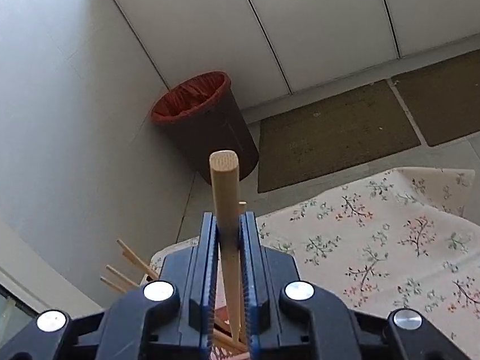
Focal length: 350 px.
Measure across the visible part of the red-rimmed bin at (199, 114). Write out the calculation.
True span ≈ 22.2 cm
Edge pixels: (174, 144), (243, 118)
Apparent span = √((243 − 174)² + (144 − 118)²) = 74 px
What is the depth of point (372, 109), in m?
1.067
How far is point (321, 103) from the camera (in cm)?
122.3
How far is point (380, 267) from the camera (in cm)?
39.9
